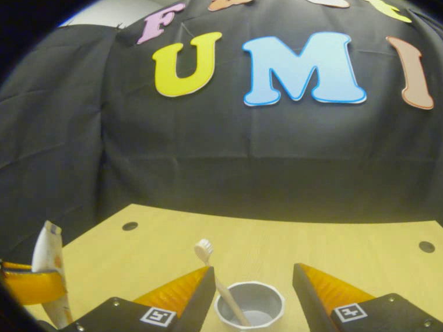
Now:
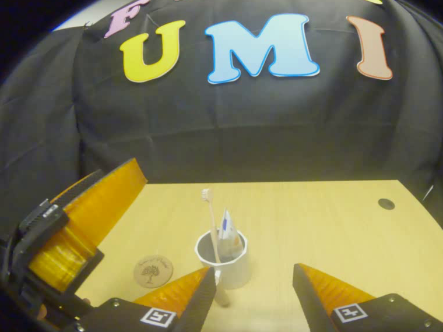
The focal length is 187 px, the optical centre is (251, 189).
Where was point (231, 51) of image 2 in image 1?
[271, 70]
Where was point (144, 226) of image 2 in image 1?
[155, 258]
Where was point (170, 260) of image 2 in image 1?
hidden
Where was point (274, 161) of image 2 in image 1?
[310, 197]
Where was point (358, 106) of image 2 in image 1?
[402, 139]
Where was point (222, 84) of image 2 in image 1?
[260, 107]
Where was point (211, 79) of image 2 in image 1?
[248, 100]
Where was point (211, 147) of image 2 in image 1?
[243, 176]
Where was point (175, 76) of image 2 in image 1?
[209, 93]
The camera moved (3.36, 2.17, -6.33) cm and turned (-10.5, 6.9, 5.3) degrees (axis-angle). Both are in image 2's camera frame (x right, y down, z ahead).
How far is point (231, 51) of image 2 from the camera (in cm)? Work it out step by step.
Same point in image 1: (271, 70)
Lens distortion: too large to triangulate
Depth by eye ~ 44.4 cm
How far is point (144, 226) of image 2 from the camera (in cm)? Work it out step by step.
Same point in image 1: (155, 258)
Lens distortion: too large to triangulate
Depth by eye ~ 41.2 cm
